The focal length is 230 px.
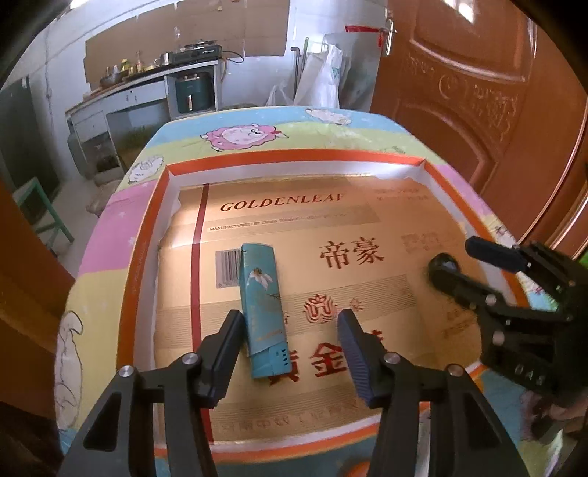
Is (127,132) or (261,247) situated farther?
(127,132)

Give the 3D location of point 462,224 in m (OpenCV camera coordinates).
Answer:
(0.182, -0.034, 0.190)

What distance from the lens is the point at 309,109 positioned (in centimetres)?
40.9

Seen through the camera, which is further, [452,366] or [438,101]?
[438,101]

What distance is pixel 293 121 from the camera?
0.35m

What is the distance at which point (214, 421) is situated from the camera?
93 mm

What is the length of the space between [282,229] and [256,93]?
187.9 centimetres

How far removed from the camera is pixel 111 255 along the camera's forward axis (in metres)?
0.15

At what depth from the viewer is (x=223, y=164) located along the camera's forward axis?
199mm

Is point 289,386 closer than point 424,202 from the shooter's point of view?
Yes

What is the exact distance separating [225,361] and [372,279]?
11.1 centimetres

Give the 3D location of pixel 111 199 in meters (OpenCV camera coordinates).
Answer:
(-0.220, -0.070, 0.203)

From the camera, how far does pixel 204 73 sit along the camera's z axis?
1029mm

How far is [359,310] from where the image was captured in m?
0.14

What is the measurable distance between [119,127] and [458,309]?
1999 millimetres

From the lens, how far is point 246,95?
1.47 meters

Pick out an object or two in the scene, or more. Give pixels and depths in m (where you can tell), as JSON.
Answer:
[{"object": "orange-rimmed tray", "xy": [147, 235], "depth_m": 0.139}, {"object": "teal lighter", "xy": [263, 312], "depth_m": 0.120}, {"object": "cap", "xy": [443, 265], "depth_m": 0.147}, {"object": "brown door", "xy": [478, 92]}, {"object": "green stool", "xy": [50, 210]}, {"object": "pastel sheep-print cloth", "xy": [243, 136], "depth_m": 0.302}]
